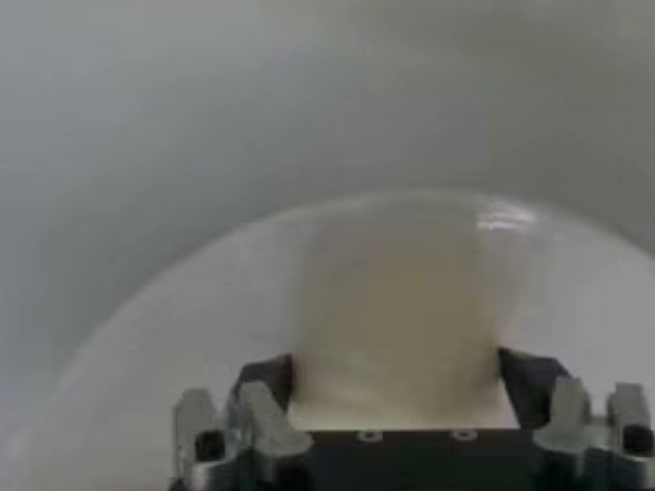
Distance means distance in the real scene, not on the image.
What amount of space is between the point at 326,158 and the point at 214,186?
43 millimetres

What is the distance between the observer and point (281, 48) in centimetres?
24.2

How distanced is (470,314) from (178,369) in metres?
0.105

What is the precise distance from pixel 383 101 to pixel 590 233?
0.091 metres

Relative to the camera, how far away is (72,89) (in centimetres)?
23.7

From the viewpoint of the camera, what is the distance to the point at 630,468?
0.474 feet

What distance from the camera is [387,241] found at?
224 millimetres

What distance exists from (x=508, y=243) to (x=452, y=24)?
0.089 metres

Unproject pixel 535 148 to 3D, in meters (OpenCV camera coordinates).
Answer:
(0.083, -0.039, 0.253)

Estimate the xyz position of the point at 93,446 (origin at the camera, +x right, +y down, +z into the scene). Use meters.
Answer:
(-0.078, 0.068, 0.227)

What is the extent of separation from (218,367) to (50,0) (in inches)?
5.64

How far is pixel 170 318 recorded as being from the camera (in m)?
0.222

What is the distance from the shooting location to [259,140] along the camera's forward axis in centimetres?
24.3

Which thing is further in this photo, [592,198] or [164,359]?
[592,198]

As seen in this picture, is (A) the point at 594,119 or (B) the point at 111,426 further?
(A) the point at 594,119

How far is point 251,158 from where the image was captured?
243 mm

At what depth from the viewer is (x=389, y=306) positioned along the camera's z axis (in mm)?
230

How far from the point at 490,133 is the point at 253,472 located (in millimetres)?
159

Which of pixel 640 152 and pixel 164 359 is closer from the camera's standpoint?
pixel 164 359

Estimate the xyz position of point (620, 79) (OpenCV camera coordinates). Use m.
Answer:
(0.120, -0.067, 0.254)

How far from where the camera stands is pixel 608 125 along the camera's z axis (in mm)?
255
